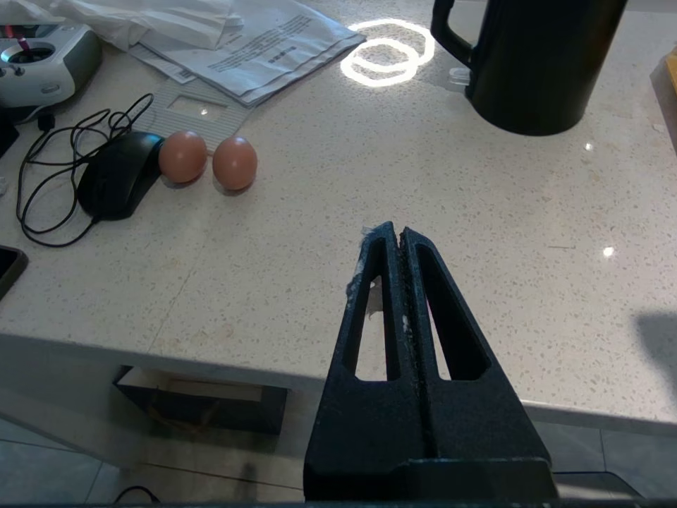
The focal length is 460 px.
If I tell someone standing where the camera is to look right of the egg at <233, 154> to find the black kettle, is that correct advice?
Yes.

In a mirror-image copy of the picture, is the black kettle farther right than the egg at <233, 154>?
No.

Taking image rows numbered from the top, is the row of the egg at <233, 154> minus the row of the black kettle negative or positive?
Positive.

